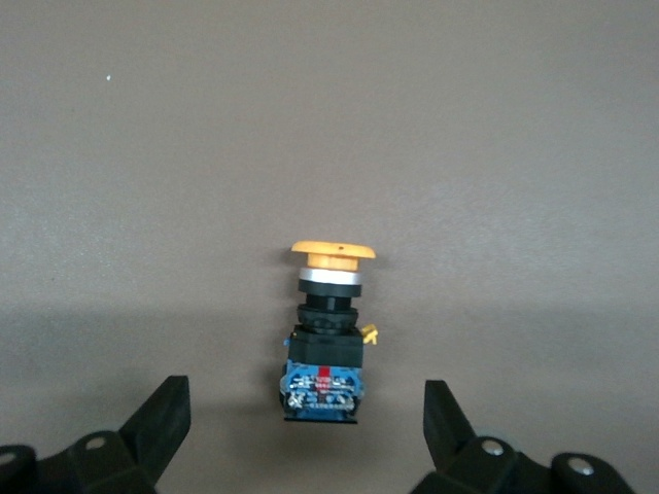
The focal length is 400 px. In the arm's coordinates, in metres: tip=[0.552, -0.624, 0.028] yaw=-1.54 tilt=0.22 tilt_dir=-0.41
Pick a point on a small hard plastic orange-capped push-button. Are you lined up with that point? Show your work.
Small hard plastic orange-capped push-button: pixel (326, 334)
Where the gripper would land: (307, 402)
Error right in the picture ~ 0.008 m
Error up in the picture ~ 0.028 m
Picture right, in the arm's axes = (cos(yaw), sin(yaw)) = (cos(-1.54), sin(-1.54)) = (0.031, -1.000)
Picture up, in the arm's axes = (-sin(yaw), cos(yaw)) = (1.000, 0.031)
Move = error right * picture right + error up * picture up = 0.008 * (0.031, -1.000) + 0.028 * (1.000, 0.031) = (0.028, -0.007) m
Target = tip + move = (0.552, -0.624) + (0.028, -0.007) = (0.580, -0.631) m
Length of the move = sqrt(0.028**2 + (-0.007)**2) = 0.029 m
Lined up (within 0.02 m)? 0.029 >= 0.02, so no
